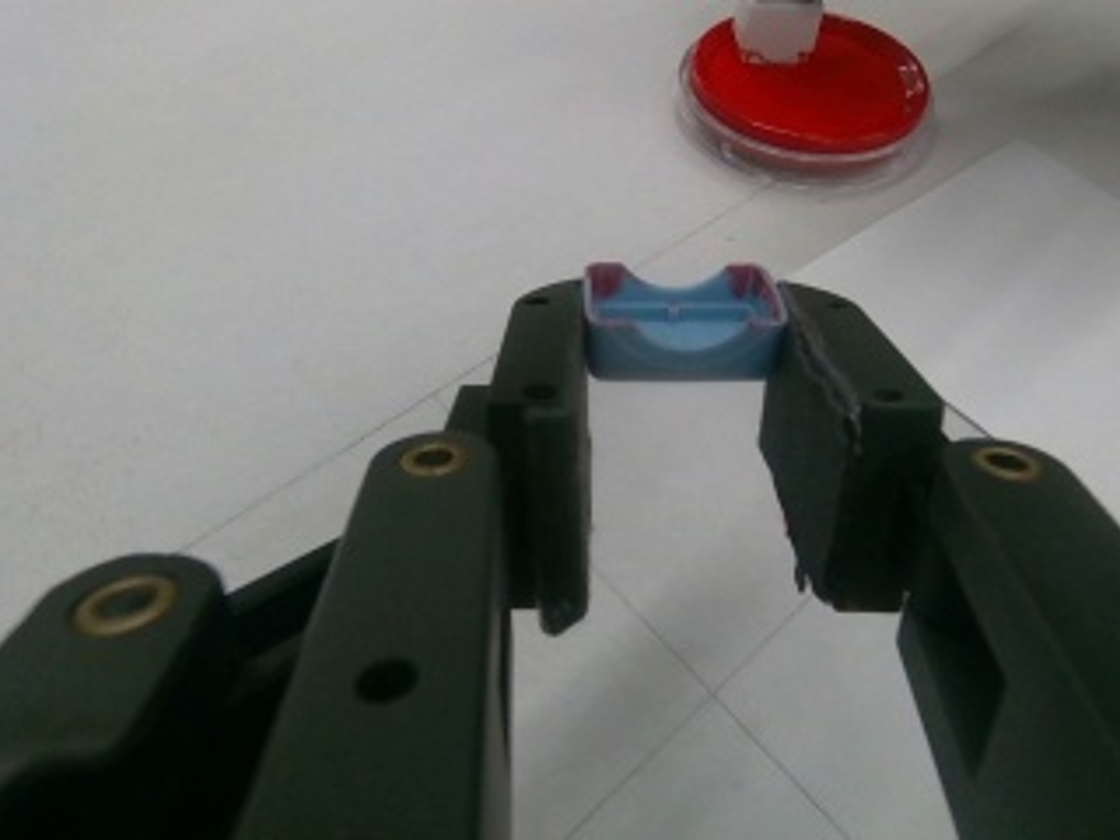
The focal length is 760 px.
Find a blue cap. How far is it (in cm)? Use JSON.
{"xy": [684, 327], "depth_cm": 10.8}
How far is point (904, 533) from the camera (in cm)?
8.8
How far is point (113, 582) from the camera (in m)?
0.062
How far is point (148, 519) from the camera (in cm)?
15.4
